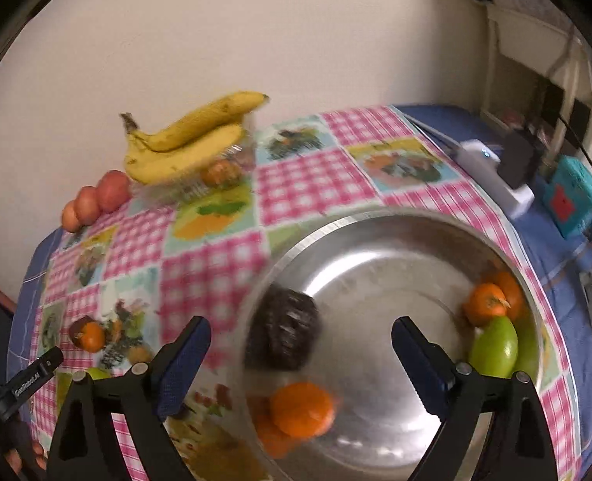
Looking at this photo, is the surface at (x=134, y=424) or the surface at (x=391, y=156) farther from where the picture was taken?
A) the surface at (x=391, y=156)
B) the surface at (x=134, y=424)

A

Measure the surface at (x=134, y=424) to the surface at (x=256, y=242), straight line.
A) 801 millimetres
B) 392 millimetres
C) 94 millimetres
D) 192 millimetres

D

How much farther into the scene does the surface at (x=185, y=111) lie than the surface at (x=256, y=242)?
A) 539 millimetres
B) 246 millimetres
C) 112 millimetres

C

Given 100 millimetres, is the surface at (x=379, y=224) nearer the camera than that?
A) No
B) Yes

A

